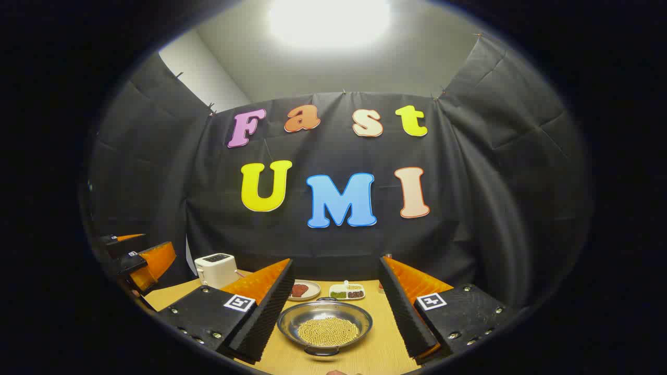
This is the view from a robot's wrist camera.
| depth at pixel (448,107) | 83.6 centimetres |
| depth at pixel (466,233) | 68.1 centimetres |
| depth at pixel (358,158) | 91.4 centimetres |
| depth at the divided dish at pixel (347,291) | 63.1 centimetres |
